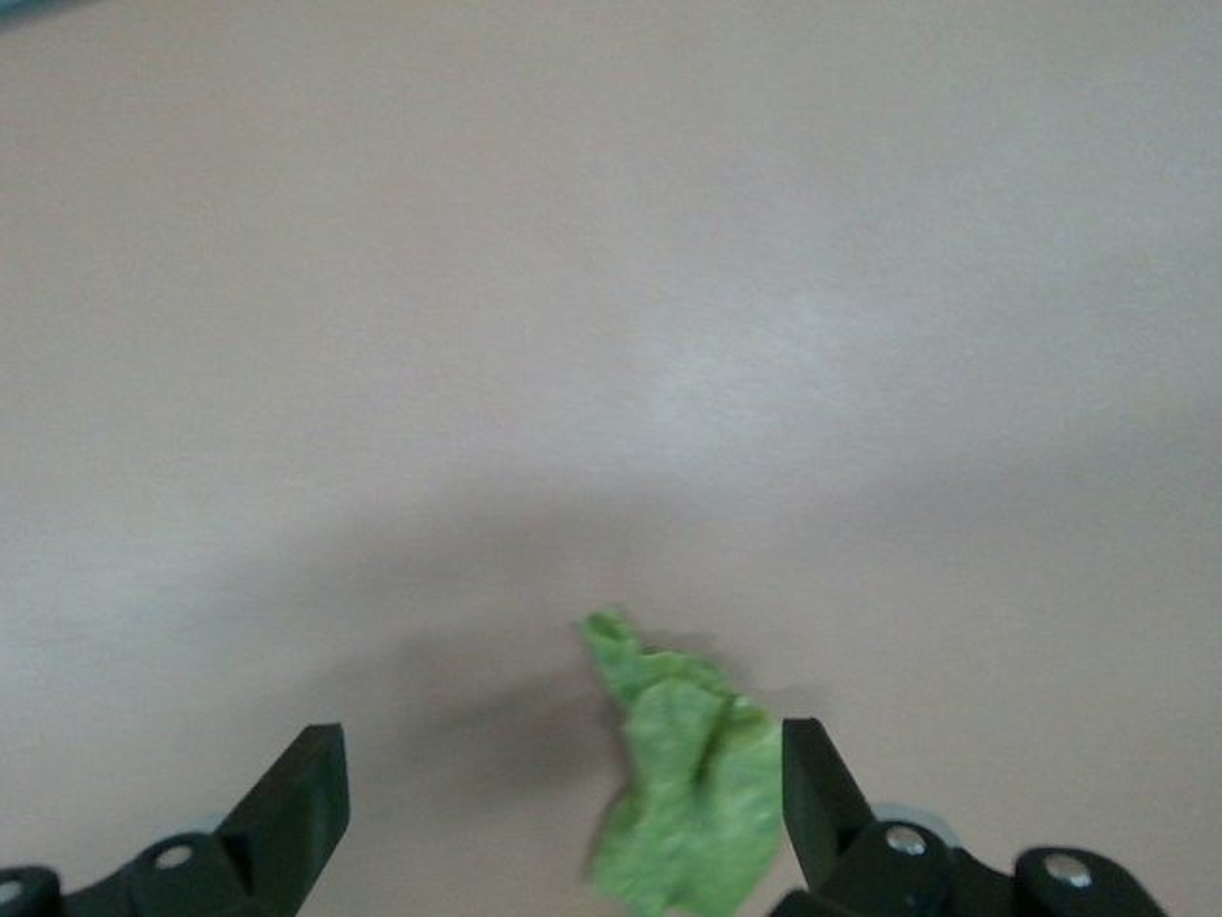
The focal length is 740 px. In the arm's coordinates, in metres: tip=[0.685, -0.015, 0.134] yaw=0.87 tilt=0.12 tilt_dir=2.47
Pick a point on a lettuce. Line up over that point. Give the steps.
Lettuce: pixel (692, 791)
Where the gripper would land: (583, 636)
Error right in the image ≈ 0.036 m
Error up in the image ≈ -0.050 m
Image right, in the arm's axes = (cos(yaw), sin(yaw)) = (cos(0.87), sin(0.87)) = (0.645, 0.764)
Image up, in the arm's axes = (-sin(yaw), cos(yaw)) = (-0.764, 0.645)
Move = error right × image right + error up × image up = 0.036 × (0.645, 0.764) + (-0.050) × (-0.764, 0.645) = (0.061, -0.005) m
Goal = tip + move = (0.685, -0.015) + (0.061, -0.005) = (0.746, -0.020) m
Length of the move = √(0.061² + (-0.005)²) = 0.061 m
Lined up already (within 0.02 m)? 0.061 ≥ 0.02, so no
